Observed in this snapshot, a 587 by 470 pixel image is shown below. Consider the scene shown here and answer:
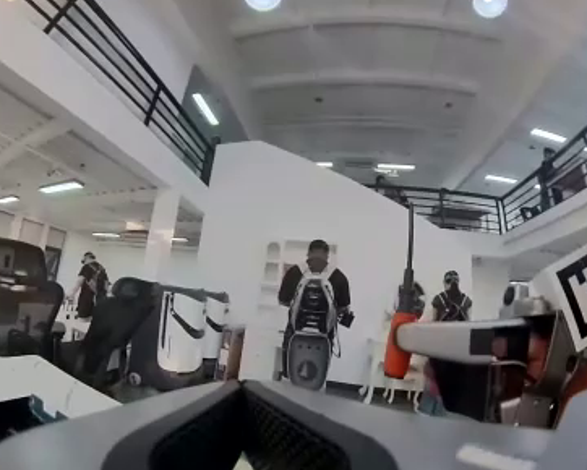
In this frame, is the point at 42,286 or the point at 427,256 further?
the point at 427,256

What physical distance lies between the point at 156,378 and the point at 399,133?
750.2cm

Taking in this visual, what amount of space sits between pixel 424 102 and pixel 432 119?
1.895ft

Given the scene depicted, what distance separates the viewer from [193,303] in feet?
7.42

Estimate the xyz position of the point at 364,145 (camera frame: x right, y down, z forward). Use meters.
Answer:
(2.096, -2.623, 7.129)

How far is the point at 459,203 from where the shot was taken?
5.31 meters

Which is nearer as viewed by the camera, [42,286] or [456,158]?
[42,286]

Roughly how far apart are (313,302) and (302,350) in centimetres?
41.1

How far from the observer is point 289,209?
3616 mm

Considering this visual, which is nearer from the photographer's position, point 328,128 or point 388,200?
point 388,200

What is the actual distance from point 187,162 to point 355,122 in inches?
181.98

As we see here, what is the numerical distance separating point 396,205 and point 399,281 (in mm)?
1069

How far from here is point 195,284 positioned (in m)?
3.43

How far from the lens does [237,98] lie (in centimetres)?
499.8

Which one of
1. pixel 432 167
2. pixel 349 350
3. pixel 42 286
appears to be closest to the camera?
pixel 42 286

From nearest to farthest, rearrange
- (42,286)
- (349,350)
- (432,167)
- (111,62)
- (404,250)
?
(42,286) → (111,62) → (349,350) → (404,250) → (432,167)

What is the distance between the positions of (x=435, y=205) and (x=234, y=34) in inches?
222.01

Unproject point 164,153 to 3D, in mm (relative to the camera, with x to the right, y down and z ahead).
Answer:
(-1575, -1075, 2757)

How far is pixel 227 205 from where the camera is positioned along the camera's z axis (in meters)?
3.81

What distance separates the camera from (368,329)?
299.1 centimetres

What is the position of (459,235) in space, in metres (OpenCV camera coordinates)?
(2.355, -0.028, 3.287)

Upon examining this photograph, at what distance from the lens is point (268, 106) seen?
6.08m

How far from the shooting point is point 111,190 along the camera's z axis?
3.63 metres
